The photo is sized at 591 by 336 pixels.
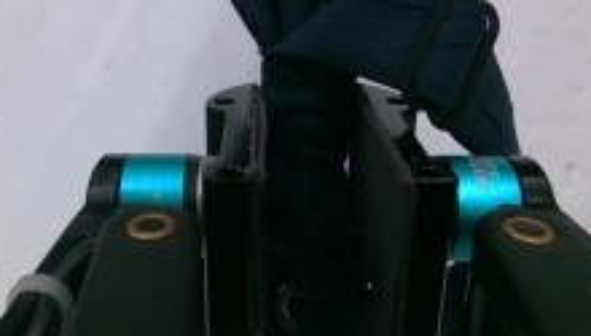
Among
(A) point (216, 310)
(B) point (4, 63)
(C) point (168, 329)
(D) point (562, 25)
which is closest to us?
(C) point (168, 329)

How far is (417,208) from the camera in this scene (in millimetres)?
81

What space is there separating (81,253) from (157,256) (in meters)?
0.013

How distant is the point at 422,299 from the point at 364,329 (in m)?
0.019

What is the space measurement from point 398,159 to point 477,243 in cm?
1.6

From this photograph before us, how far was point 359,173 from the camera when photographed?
102mm

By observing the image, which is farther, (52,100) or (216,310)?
(52,100)

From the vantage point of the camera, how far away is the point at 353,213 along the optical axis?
4.05 inches

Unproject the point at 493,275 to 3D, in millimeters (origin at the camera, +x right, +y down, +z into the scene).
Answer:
(22, 12, 70)

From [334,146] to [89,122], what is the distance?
155 mm

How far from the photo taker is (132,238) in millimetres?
70

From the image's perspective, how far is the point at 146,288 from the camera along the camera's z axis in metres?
0.062

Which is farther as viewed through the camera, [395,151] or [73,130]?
[73,130]

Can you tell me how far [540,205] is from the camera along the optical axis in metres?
0.083

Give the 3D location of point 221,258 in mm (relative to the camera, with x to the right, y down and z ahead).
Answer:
(-10, 13, 82)

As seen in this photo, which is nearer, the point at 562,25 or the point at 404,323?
the point at 404,323

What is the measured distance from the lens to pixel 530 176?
8.5cm

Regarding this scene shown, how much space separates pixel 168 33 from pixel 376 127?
16.9cm

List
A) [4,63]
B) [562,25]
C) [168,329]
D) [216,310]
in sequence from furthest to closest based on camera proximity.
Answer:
[4,63], [562,25], [216,310], [168,329]

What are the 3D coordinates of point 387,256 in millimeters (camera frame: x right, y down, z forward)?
(13, 12, 86)

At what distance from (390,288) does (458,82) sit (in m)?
0.033

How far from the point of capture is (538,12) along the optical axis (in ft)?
0.727

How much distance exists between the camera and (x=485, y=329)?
2.89 inches
